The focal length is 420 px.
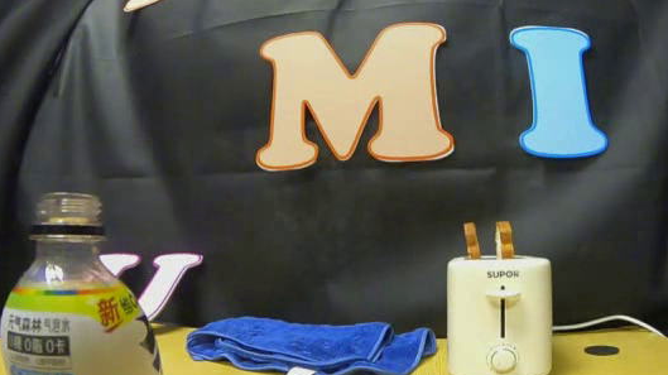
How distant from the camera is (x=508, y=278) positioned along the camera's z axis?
17.17 inches

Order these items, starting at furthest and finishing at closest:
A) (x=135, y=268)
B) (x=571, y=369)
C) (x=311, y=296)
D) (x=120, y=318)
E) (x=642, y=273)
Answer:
1. (x=135, y=268)
2. (x=311, y=296)
3. (x=642, y=273)
4. (x=571, y=369)
5. (x=120, y=318)

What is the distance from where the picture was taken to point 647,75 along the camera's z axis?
0.64m

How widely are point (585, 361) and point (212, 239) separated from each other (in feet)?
2.66

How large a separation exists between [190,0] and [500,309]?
1153 mm

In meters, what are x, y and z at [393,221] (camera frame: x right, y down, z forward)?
(0.114, 0.074, 0.772)

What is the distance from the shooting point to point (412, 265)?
2.486 ft

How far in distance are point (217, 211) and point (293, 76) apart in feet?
1.23

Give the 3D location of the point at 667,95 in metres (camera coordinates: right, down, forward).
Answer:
(0.669, -0.257, 0.616)

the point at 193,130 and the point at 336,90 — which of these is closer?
the point at 336,90

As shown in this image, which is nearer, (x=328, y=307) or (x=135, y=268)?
(x=328, y=307)

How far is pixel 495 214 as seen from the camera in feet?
2.37

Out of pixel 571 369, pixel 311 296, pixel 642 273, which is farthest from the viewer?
pixel 311 296

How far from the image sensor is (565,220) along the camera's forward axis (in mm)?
670

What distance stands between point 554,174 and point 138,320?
758mm

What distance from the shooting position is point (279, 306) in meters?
0.85

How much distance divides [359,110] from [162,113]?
1.762 ft

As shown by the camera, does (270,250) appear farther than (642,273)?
Yes

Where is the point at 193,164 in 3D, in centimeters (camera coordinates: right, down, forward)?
(-34.0, -6.9, 93.5)

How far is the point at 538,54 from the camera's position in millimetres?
720

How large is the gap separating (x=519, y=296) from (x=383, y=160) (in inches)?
16.64

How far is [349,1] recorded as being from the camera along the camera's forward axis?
843 millimetres

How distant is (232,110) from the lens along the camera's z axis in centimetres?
88.8
